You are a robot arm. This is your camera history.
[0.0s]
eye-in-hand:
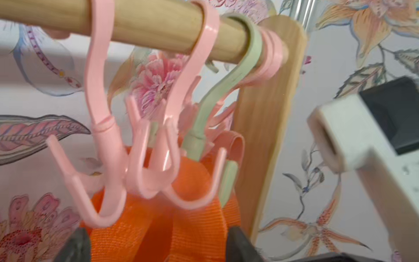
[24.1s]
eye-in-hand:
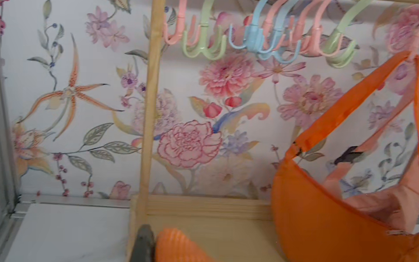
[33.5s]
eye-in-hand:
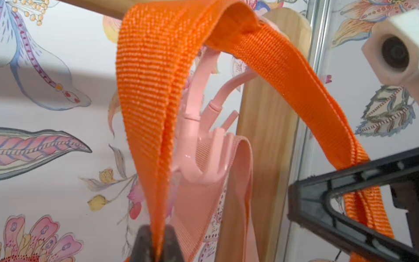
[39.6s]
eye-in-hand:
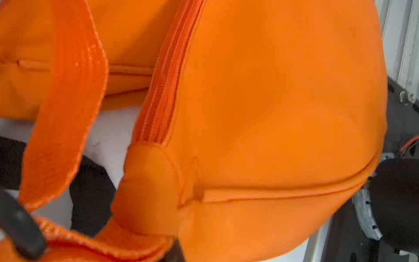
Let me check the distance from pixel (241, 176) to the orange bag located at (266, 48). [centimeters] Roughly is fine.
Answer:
8 centimeters.
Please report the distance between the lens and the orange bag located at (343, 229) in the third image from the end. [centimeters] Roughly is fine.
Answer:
68 centimeters.
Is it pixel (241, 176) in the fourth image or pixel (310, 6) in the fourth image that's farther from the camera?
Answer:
Pixel (310, 6) in the fourth image.
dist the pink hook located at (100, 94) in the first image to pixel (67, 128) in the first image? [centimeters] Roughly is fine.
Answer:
24 centimeters.
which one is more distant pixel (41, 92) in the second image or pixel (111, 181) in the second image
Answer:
Pixel (111, 181) in the second image.
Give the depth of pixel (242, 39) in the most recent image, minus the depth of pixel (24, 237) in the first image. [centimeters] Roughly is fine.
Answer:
-14 centimeters.
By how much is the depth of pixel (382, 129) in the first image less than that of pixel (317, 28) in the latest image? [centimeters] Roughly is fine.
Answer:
8 centimeters.
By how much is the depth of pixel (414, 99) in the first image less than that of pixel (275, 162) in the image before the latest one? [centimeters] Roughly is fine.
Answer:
11 centimeters.
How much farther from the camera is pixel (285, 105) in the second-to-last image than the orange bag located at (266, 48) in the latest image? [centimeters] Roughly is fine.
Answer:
6 centimeters.
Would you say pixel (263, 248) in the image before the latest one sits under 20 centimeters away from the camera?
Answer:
No.
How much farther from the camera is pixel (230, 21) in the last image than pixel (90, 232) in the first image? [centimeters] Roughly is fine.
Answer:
4 centimeters.
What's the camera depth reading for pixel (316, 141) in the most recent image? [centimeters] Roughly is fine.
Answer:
21 centimeters.
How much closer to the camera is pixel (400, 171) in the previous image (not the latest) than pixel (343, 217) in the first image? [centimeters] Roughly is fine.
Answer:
48 centimeters.
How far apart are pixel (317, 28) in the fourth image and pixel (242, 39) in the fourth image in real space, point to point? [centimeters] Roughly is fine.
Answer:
7 centimeters.
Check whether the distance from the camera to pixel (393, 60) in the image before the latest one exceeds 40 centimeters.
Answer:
No.
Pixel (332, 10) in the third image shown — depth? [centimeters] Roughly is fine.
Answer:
60 centimeters.
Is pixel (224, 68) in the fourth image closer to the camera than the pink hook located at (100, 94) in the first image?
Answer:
No.
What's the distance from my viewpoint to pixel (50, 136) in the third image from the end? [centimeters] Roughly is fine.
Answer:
66 centimeters.
